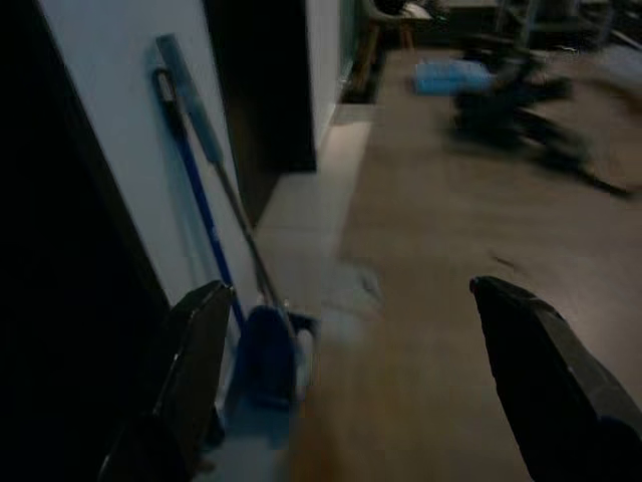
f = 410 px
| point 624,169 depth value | 13.3 in |
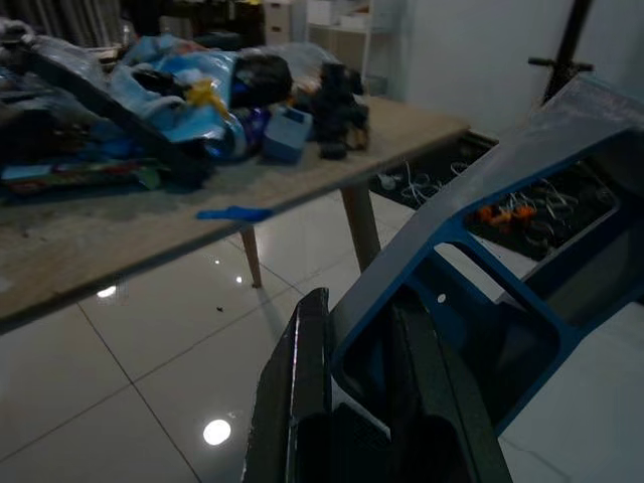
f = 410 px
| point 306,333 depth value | 3.3 in |
